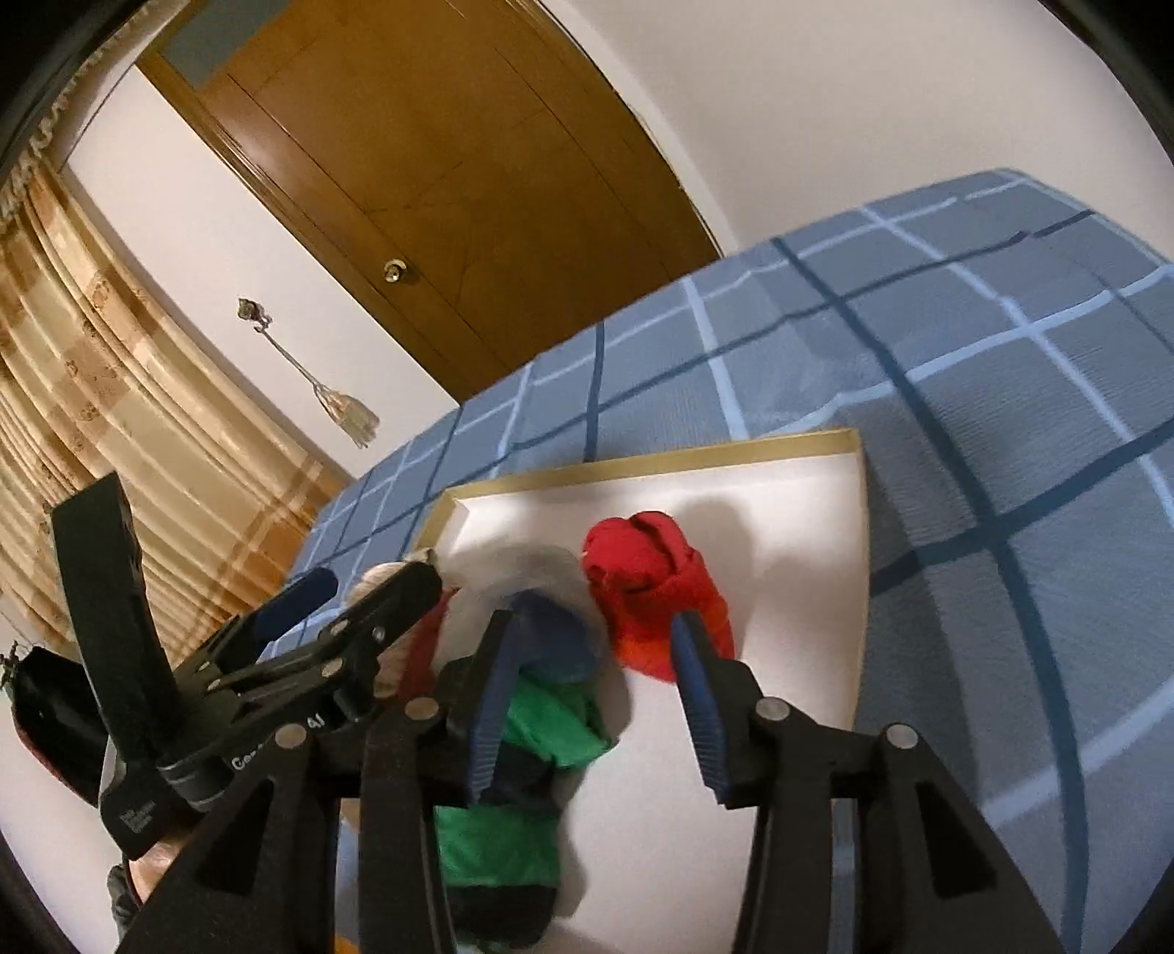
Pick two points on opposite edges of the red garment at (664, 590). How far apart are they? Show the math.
Actual size ≈ 4.0 cm
Edge pixels: (604, 614), (708, 574)
Size in the image = √((708 - 604)² + (614 - 574)²) = 111 px
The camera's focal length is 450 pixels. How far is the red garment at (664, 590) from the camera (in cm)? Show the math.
Distance from the camera = focal length · actual size / size in the image = 450 · 4.0 / 111 = 16.2 cm
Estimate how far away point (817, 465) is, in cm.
18.5
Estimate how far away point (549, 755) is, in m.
0.16
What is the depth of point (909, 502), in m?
0.16
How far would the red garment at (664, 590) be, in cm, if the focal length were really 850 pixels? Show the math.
Distance from the camera = focal length · actual size / size in the image = 850 · 4.0 / 111 = 30.6 cm
